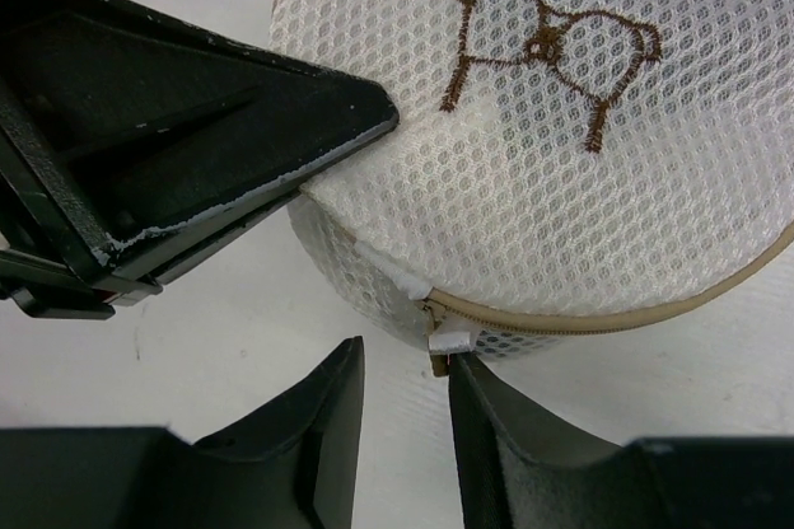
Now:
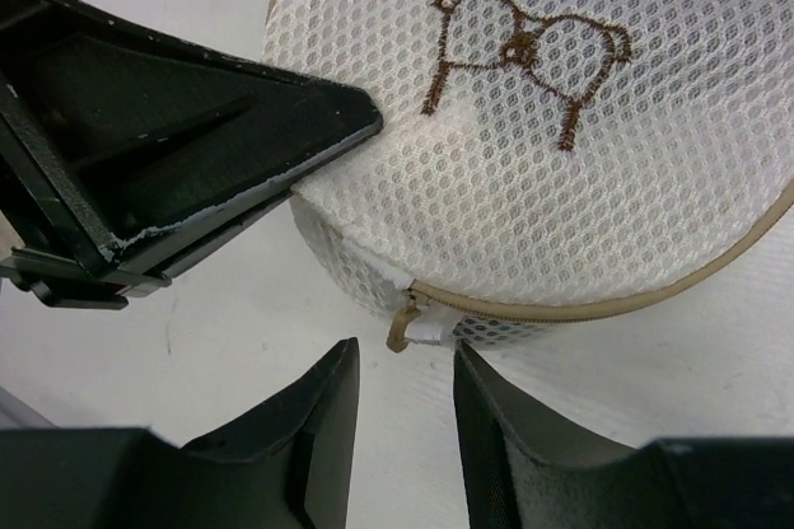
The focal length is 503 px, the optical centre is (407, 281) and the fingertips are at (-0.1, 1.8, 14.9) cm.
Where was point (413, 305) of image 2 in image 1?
[427, 316]
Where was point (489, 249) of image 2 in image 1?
[511, 255]
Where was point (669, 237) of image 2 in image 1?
[699, 243]
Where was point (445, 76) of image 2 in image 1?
[466, 71]
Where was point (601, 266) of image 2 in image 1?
[628, 273]
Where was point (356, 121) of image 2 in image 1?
[372, 116]
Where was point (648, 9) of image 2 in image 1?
[679, 7]
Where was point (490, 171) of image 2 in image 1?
[513, 172]
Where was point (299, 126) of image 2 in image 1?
[314, 120]
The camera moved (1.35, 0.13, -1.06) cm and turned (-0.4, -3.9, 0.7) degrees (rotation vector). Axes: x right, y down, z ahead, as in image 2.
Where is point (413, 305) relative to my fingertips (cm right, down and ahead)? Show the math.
In image 1: (427, 316)
Lens distortion: small
Corrected for the turn = (427, 316) rotated by (0.4, 3.9, -0.7) degrees = (462, 312)
Parallax in x = 462 - 413 = 49 px
Pixels from centre = 462 - 407 = 55 px
Depth = (focal length · move right - pixels from centre · move ahead) / parallax = (503 · 1.35 - 55 · (-1.06)) / 49 = (679.05 - (-58.3)) / 49 = 737.35 / 49 = 15.0 cm
Right of the camera = (x - centre x) · depth / focal length = (413 - 407) · 15.0 / 503 = 0.2 cm
Down from the camera = (y - centre y) · depth / focal length = (305 - 281) · 15.0 / 503 = 0.7 cm
Offset = (right, down, depth) - fingertips = (0.2, 0.7, 15.0) - (-0.1, 1.8, 14.9) = (0.3, -1.1, 0.1) cm
Would closing now pinch that exact spot? maybe
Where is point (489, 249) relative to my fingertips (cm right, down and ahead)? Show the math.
In image 1: (511, 255)
Lens distortion: small
Corrected for the turn = (511, 255) rotated by (0.4, 3.9, -0.7) degrees = (547, 250)
Parallax in x = 547 - 489 = 58 px
Pixels from centre = 547 - 407 = 140 px
Depth = (focal length · move right - pixels from centre · move ahead) / parallax = (503 · 1.35 - 140 · (-1.06)) / 58 = (679.05 - (-148.4)) / 58 = 827.45 / 58 = 14.3 cm
Right of the camera = (x - centre x) · depth / focal length = (489 - 407) · 14.3 / 503 = 2.3 cm
Down from the camera = (y - centre y) · depth / focal length = (249 - 281) · 14.3 / 503 = -0.9 cm
Offset = (right, down, depth) - fingertips = (2.3, -0.9, 14.3) - (-0.1, 1.8, 14.9) = (2.4, -2.7, -0.6) cm
Would closing now pinch that exact spot? no
